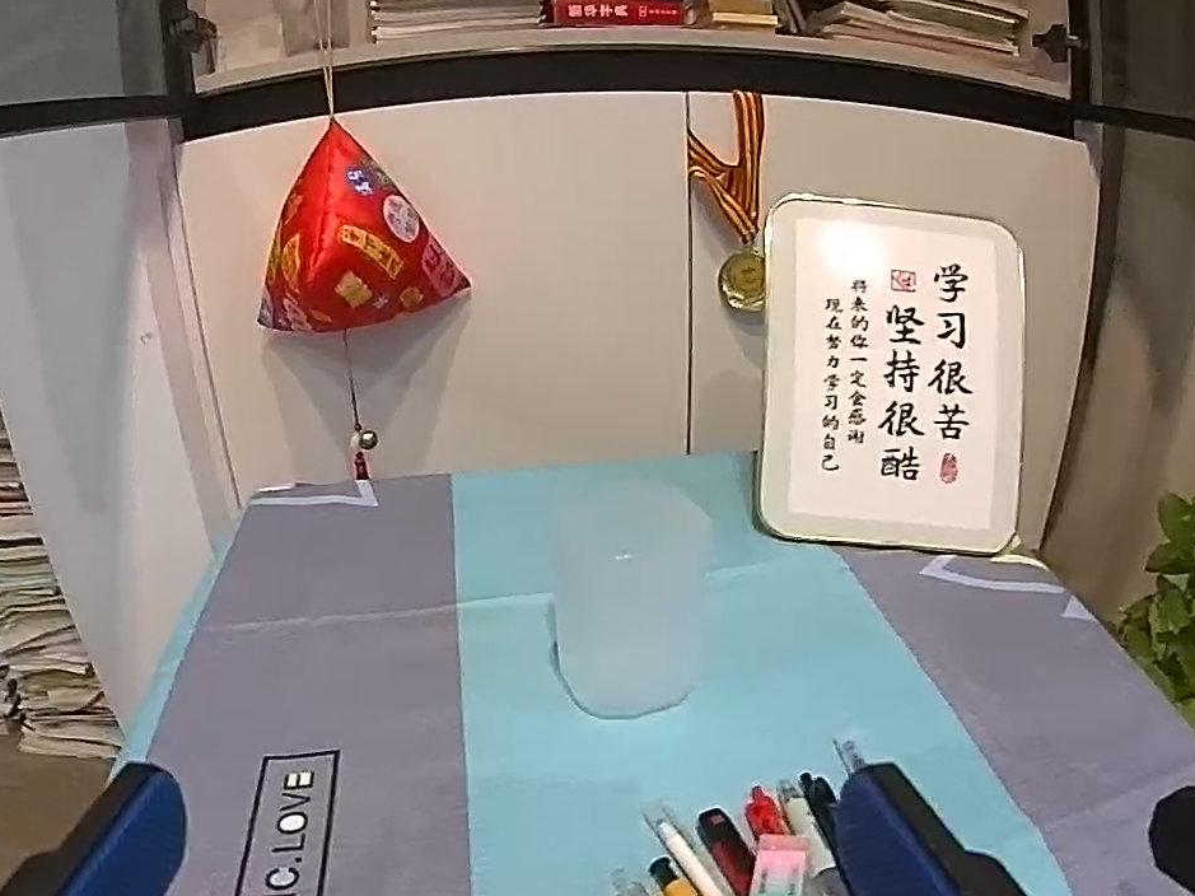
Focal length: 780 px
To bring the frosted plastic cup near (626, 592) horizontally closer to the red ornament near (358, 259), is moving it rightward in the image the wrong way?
yes
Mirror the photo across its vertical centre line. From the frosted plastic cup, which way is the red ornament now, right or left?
right
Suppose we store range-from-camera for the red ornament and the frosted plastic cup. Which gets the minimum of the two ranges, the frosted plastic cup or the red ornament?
the frosted plastic cup
